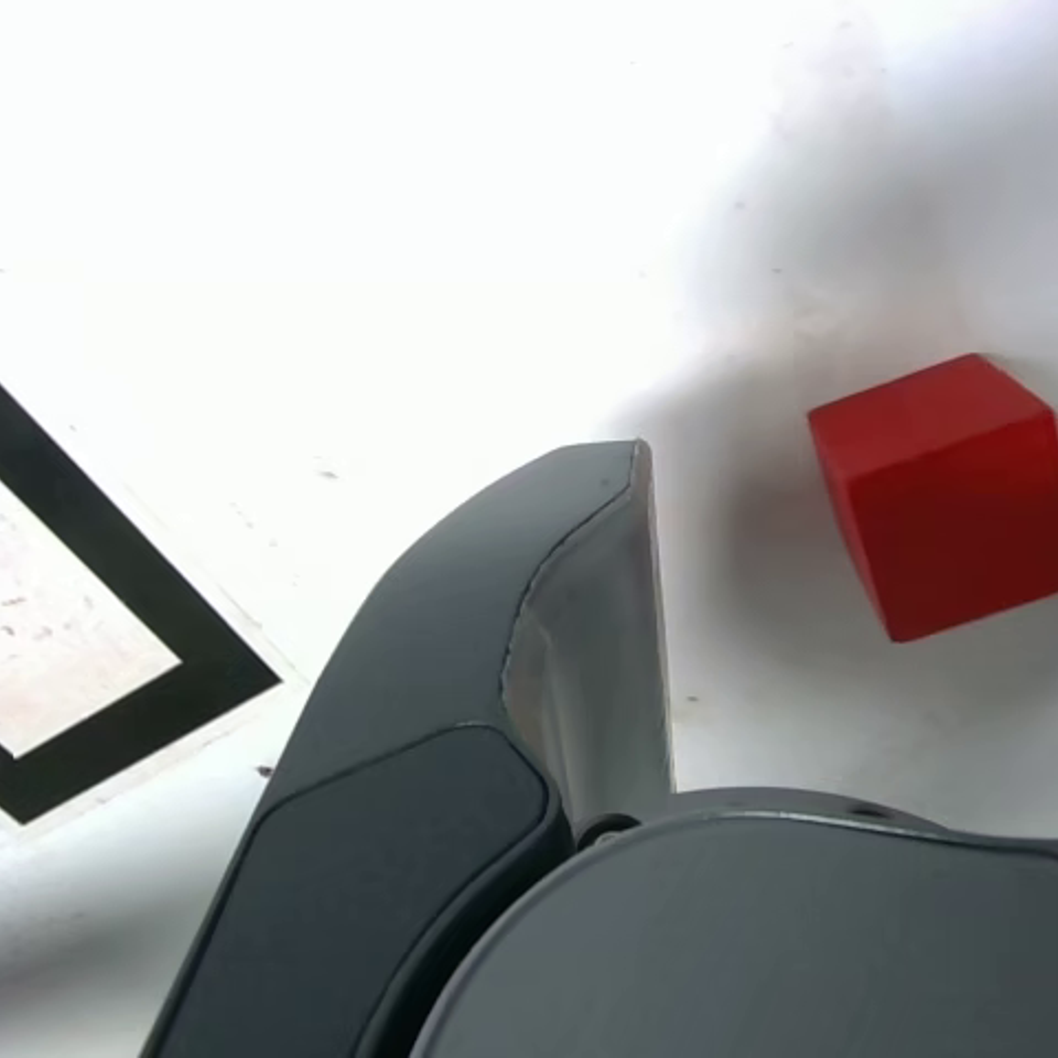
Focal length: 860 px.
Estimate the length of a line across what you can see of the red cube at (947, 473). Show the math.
True size ~ 5.4 cm
Opposite edges: (914, 373), (994, 611)
Apparent size = sqrt((994 - 914)**2 + (611 - 373)**2) = 251 px
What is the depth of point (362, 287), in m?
0.182
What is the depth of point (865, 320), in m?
0.188
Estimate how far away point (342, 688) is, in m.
0.081
